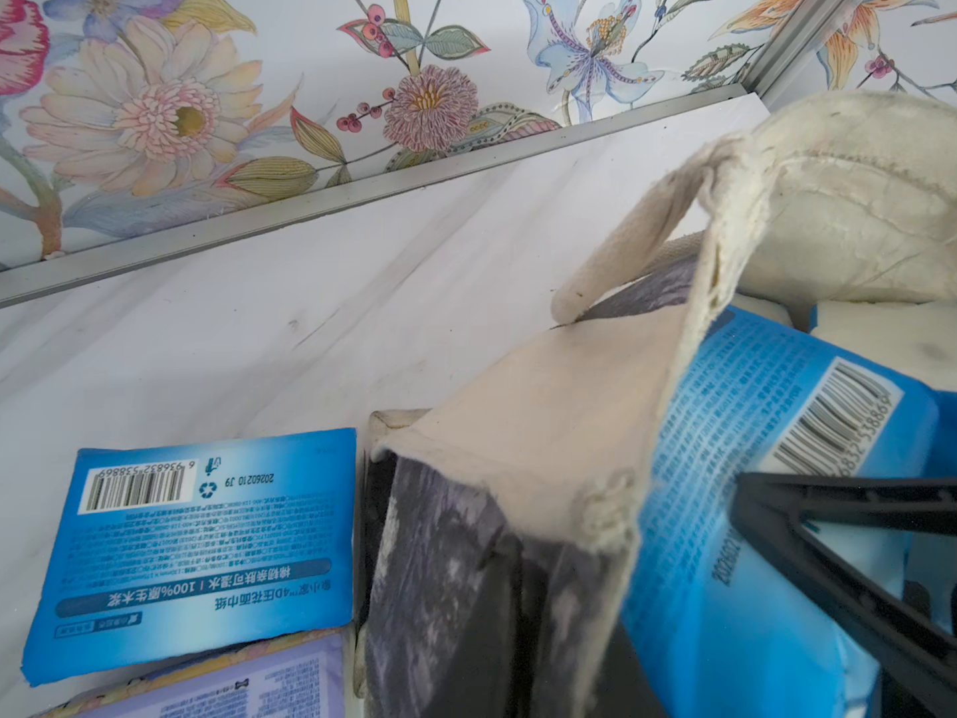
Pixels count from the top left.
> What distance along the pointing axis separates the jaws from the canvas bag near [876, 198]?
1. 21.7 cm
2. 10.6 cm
2. 10.6 cm
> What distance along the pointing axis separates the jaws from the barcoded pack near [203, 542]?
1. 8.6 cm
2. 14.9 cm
1. 8.6 cm
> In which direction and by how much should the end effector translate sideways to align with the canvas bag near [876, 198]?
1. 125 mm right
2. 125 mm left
1. 125 mm right
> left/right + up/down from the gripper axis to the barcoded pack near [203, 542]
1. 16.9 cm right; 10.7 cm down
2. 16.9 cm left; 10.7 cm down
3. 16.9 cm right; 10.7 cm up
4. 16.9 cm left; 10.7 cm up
2. 16.9 cm left; 10.7 cm down
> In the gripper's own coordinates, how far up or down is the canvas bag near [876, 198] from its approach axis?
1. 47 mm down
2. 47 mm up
2. 47 mm up
